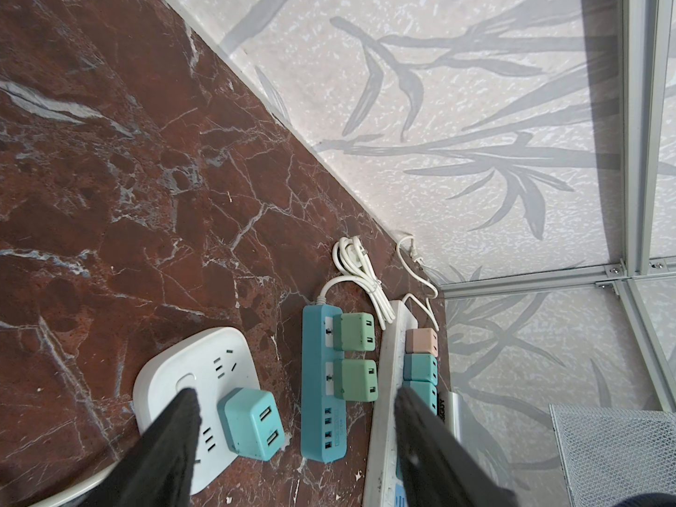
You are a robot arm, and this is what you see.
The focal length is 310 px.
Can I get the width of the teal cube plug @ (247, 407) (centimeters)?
4.7
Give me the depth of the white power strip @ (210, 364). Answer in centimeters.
26.6
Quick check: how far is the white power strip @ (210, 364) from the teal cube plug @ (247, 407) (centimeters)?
4.8
